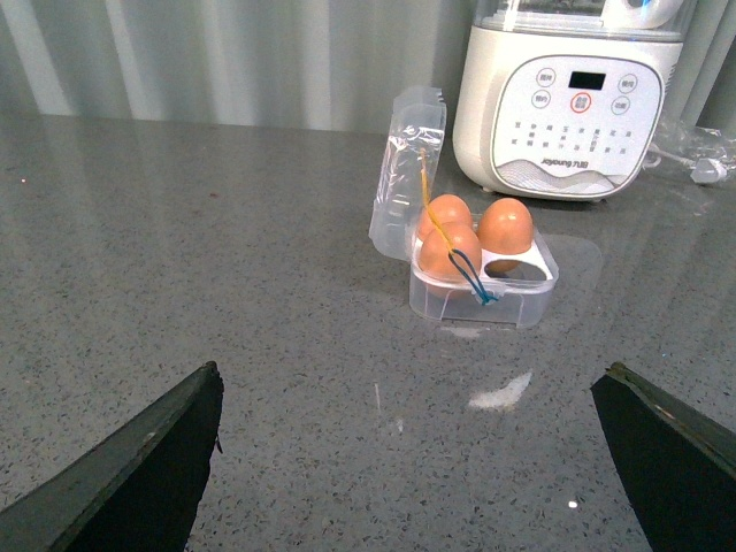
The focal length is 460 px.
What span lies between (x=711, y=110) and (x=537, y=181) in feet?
1.36

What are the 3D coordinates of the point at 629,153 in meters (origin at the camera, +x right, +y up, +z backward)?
(0.257, 0.127, -0.446)

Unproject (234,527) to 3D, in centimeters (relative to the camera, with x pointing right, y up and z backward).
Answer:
(-5.6, -10.2, -19.1)

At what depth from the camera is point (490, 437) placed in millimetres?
235

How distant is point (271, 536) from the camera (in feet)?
0.62

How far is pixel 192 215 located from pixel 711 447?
0.44 m

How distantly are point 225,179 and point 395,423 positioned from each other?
0.39m

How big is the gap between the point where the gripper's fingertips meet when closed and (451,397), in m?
0.17

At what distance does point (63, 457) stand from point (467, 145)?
1.472ft

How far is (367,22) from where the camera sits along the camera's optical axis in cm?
65.7

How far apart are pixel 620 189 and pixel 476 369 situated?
0.31 metres

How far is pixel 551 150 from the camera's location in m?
0.45

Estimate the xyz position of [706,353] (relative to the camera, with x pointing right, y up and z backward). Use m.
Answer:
(0.225, -0.047, -0.301)

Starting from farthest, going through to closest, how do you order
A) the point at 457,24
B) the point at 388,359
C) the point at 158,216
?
the point at 457,24, the point at 158,216, the point at 388,359

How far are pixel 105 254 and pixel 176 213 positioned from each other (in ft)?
0.29

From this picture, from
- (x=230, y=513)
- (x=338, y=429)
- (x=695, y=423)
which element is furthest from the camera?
(x=338, y=429)

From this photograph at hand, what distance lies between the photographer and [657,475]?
0.08 metres

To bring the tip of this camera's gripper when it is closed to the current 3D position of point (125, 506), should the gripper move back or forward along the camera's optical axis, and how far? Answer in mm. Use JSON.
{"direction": "back", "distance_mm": 35}

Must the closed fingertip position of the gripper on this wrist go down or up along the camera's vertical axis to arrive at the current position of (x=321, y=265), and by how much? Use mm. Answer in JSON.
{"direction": "up", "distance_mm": 36}

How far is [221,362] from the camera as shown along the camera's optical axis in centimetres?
27.3

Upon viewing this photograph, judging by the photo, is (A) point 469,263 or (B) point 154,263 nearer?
(A) point 469,263

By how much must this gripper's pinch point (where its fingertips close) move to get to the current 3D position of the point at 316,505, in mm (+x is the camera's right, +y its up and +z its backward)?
(-31, -76, -99)

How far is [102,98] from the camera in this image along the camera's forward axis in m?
0.73

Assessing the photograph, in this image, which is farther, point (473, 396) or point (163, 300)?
point (163, 300)

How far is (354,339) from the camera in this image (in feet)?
0.97

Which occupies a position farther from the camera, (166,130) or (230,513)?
(166,130)

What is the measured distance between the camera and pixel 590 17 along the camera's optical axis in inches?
17.14
